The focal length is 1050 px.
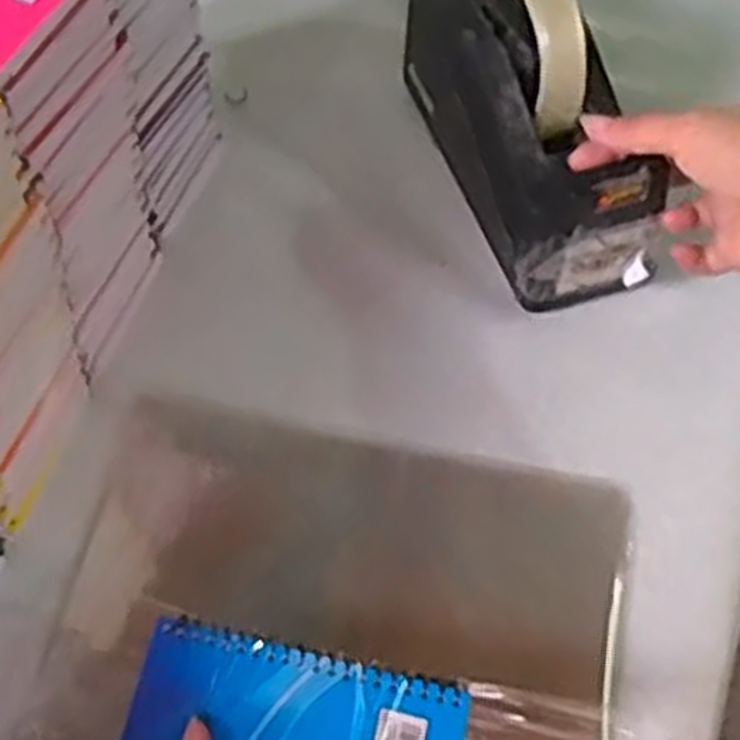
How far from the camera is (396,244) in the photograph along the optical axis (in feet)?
1.990

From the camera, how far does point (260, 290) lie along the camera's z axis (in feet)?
1.936

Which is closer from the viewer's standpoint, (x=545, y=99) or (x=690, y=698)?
(x=690, y=698)

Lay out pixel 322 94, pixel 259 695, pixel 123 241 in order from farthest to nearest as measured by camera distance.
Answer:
pixel 322 94 → pixel 123 241 → pixel 259 695

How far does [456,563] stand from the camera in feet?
1.655

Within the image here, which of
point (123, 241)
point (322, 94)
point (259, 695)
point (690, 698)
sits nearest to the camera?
point (259, 695)

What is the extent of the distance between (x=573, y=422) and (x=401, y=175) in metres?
0.188

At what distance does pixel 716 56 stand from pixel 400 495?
1.195ft

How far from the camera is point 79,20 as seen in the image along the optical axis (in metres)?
0.432

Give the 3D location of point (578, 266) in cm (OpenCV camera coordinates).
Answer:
(10.8, -5.4, 56.1)

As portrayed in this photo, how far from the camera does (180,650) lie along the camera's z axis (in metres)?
0.420

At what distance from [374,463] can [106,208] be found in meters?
0.185

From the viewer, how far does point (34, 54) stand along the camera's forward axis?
0.403m

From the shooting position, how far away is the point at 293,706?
16.27 inches

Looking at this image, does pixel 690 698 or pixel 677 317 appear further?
pixel 677 317

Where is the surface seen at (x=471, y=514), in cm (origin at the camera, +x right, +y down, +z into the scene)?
(4.9, 7.0, 51.5)

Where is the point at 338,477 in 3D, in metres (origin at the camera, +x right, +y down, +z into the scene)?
(-0.016, 0.054, 0.526)

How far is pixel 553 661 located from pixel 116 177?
1.024 feet

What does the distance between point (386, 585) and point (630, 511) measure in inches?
4.96

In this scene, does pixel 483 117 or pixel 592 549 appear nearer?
pixel 592 549

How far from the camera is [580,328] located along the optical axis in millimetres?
575

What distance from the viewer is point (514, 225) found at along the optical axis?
0.568 meters

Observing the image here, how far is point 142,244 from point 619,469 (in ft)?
0.920
